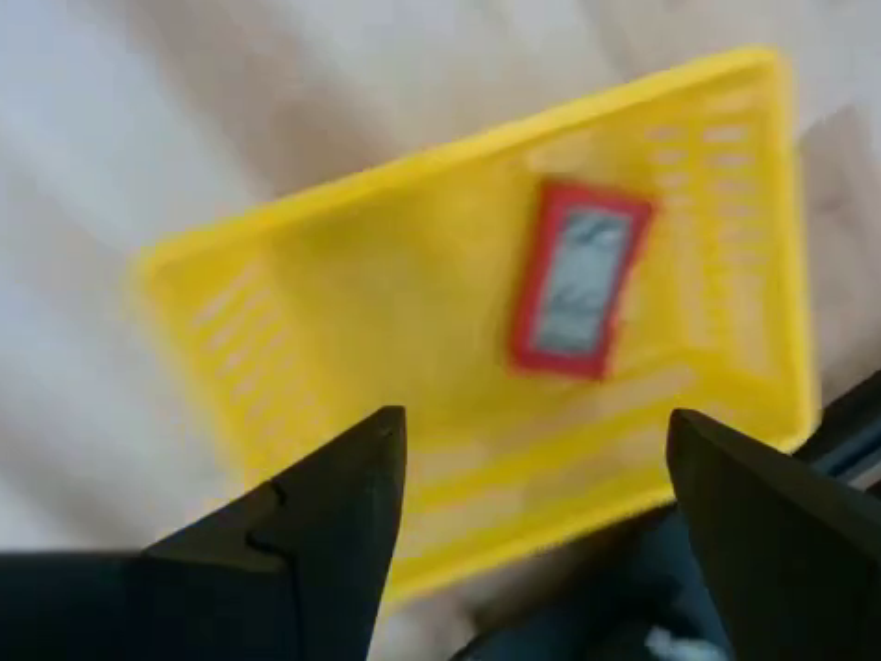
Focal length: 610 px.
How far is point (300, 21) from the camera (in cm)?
16.8
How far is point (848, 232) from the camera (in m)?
0.223
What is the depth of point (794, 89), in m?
0.200
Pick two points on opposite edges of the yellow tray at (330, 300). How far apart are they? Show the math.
True size ≈ 15.3 cm
Opposite edges: (221, 441), (800, 240)
Apparent size = √((800 − 221)² + (441 − 240)²) = 613 px
